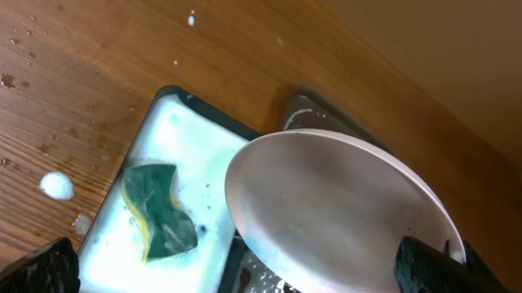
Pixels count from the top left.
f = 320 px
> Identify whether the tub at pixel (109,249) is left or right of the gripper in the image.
It's left for the tub at pixel (109,249).
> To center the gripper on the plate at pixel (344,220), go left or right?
Right, no doubt.
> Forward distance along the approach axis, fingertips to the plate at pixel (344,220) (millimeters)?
Around 122 mm forward.
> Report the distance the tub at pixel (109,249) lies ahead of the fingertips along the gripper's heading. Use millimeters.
Roughly 203 mm ahead of the tips.
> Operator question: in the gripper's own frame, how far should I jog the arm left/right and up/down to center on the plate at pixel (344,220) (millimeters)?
Go 84 mm right and 90 mm down.
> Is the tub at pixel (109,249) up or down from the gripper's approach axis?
It's down in the gripper's frame.
